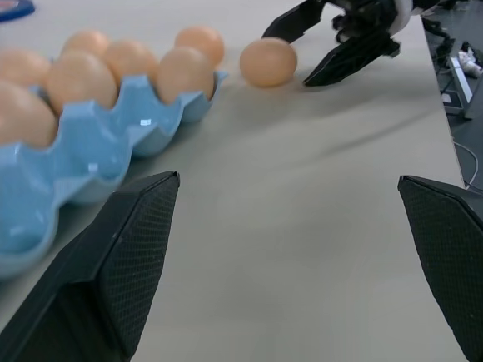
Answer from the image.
Prompt: How wide must the gripper open to fit around the egg at (269, 60) in metres? Number only.
Response: 0.051

